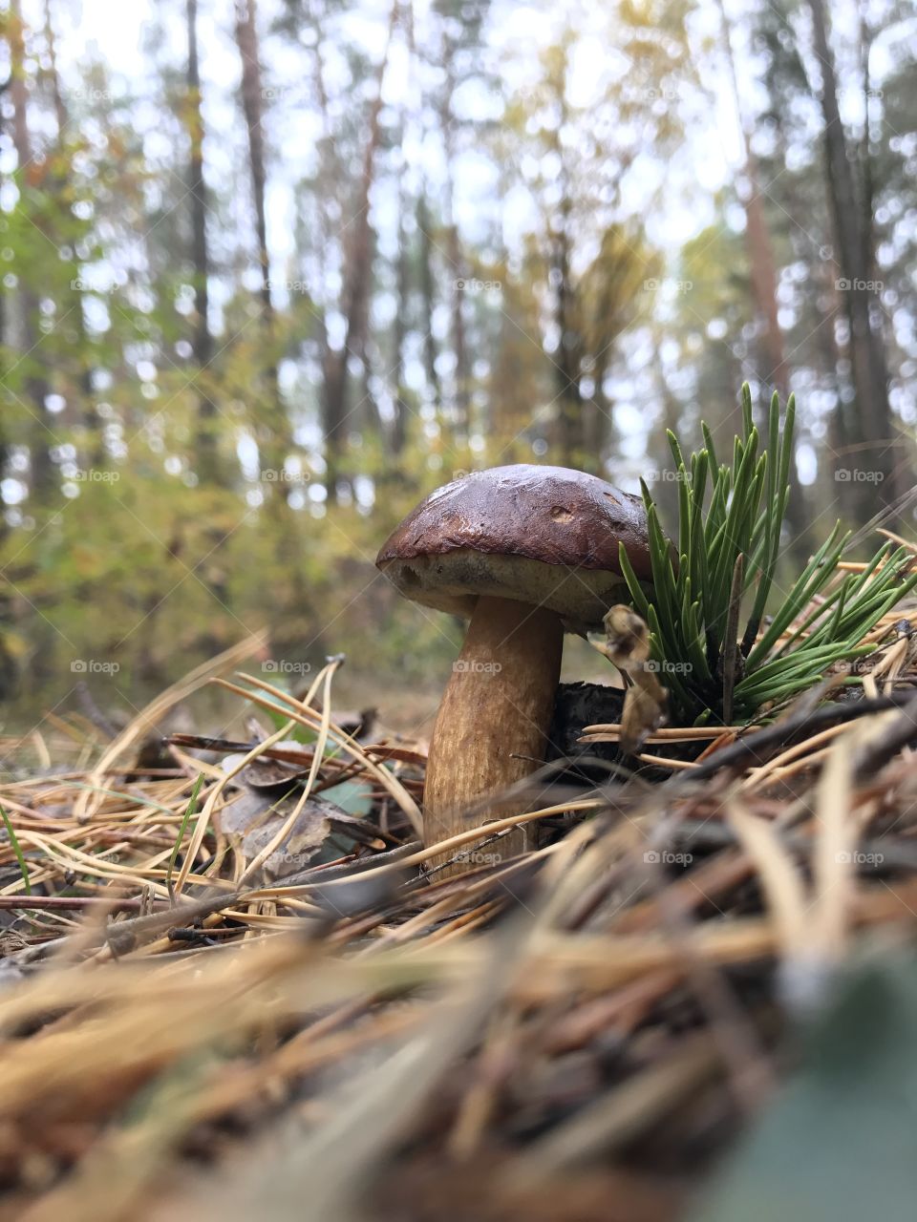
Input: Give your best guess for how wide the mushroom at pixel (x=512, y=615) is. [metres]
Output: 0.05
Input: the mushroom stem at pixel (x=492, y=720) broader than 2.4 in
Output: no
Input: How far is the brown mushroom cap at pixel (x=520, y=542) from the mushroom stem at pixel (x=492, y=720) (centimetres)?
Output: 5
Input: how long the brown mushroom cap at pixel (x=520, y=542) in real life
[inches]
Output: 2
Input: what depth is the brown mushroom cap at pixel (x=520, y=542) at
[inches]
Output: 7
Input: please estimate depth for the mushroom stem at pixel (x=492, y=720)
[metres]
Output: 0.20
